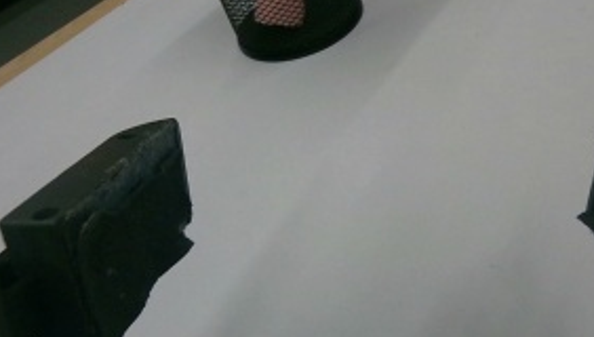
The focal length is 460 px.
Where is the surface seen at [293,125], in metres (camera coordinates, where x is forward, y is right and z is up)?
(0.228, -0.001, 0.021)

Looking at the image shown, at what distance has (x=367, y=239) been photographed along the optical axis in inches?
6.62

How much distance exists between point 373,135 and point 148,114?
0.141 m

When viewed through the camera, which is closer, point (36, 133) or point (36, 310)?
point (36, 310)

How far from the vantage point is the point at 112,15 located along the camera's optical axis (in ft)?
1.338

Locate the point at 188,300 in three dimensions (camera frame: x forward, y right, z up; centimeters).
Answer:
(17.7, -3.9, -4.9)

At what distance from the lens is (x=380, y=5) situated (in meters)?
0.282

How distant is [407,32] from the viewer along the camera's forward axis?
0.827 ft

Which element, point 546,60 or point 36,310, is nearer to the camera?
point 36,310

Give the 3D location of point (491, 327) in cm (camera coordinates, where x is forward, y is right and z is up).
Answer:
(13.1, 5.8, -4.8)

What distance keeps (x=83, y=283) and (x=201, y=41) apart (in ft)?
0.906

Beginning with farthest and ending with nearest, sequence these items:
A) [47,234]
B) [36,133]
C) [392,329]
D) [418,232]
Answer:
[36,133]
[418,232]
[392,329]
[47,234]

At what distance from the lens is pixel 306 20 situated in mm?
270

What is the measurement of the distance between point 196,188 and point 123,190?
0.461ft

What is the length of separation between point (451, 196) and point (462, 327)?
0.051 meters

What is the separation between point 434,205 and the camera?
0.168m

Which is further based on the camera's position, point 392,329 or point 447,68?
point 447,68

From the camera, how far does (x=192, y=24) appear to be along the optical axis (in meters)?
0.348

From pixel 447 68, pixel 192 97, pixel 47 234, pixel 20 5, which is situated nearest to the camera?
pixel 47 234

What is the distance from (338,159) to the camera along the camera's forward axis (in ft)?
0.661

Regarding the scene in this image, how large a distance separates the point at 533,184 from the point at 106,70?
292 mm

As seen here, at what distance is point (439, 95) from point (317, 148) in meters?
0.063

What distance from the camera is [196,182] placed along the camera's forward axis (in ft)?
0.730
